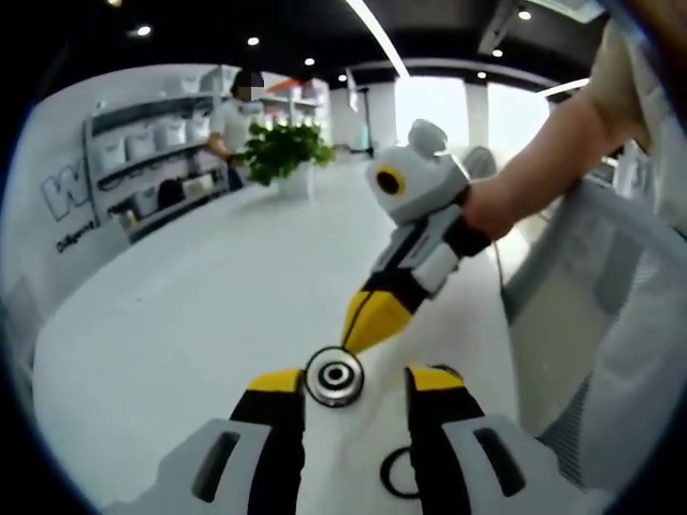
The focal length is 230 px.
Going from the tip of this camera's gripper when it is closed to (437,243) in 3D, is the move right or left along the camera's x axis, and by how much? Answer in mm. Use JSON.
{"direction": "right", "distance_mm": 55}

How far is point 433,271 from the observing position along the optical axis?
0.140 m

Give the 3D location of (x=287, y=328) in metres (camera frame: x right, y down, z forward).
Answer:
(-0.072, 0.074, 0.246)

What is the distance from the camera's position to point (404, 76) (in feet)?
11.878

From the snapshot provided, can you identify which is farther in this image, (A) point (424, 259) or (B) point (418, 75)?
(B) point (418, 75)

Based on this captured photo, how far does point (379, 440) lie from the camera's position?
0.134 meters

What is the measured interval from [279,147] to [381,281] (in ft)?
2.247

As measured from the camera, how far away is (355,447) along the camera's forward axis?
0.130 meters

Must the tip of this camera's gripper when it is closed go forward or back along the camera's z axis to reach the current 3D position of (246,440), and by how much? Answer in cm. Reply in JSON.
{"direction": "back", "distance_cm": 6.6}

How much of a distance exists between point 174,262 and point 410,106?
518.6 centimetres

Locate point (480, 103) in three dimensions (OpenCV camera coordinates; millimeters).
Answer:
(2785, -3437, 3416)

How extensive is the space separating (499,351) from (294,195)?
78.7 cm

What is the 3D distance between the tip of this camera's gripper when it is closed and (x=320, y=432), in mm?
83

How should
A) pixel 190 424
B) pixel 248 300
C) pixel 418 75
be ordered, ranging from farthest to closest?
pixel 418 75 > pixel 248 300 > pixel 190 424

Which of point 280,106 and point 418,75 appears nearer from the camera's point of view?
point 280,106

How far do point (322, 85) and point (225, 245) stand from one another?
4802 millimetres

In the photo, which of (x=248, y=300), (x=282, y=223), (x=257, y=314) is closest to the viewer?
(x=257, y=314)

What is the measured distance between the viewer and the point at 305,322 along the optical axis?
25.5 centimetres

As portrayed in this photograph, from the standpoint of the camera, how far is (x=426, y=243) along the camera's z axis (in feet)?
0.503

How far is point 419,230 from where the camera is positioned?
0.614 ft

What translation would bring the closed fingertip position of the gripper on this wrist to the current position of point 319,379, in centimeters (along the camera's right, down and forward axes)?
(-2.9, 3.6, 5.2)

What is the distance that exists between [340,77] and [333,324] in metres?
5.473

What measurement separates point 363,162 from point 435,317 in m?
1.676

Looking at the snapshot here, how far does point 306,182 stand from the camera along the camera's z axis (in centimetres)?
78.8

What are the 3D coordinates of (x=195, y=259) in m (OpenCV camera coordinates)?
(-0.352, -0.010, 0.435)

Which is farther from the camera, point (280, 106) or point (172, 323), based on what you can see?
point (280, 106)

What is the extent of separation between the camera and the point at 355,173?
1200 mm
